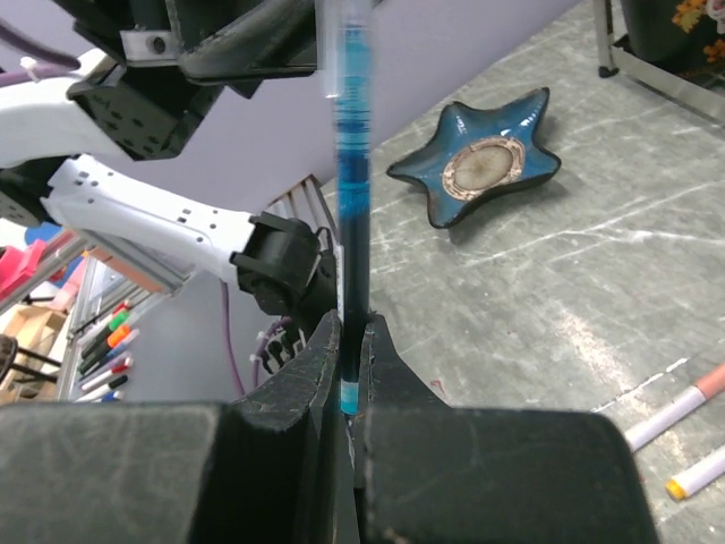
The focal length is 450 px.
hey which is further back, pixel 509,31 or pixel 57,270

pixel 57,270

hey which is further back, pixel 201,340 or pixel 690,102

pixel 201,340

Tell me the distance between the camera and pixel 673,150. In m, please.

around 0.437 m

How far does pixel 670,49 lie from the point of view of this shot, in m?

around 0.434 m

Tell me the distance from the viewpoint to pixel 257,236. In m, please.

around 0.444 m

Any idea how far pixel 690,102 is from pixel 257,236, in m?

around 0.454 m

From pixel 670,49, how far is pixel 57,270, in m?

around 1.335 m

